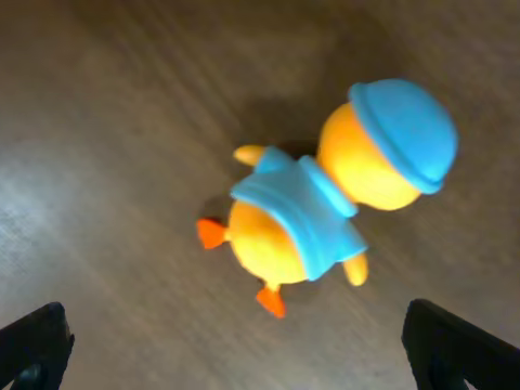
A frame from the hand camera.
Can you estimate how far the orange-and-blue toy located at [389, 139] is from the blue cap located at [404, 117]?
11 mm or so.
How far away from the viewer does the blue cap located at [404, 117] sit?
Roughly 130 mm from the viewpoint.
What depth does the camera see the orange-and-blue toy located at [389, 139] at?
That's 127 mm.
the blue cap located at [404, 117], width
44 mm wide.
